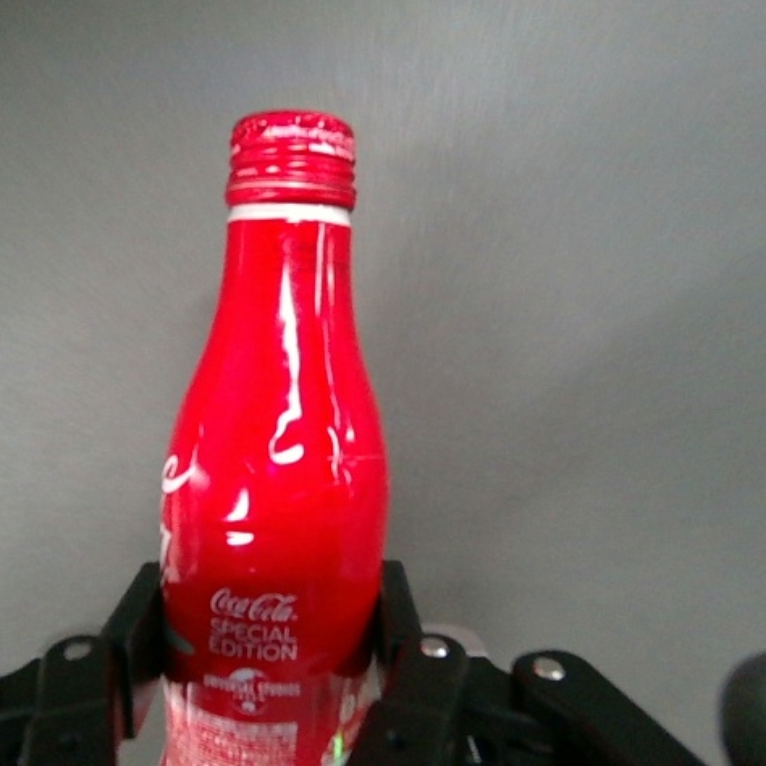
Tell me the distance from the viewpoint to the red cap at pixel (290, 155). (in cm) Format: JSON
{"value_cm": 11.8}
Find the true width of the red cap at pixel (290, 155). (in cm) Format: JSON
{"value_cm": 2.4}
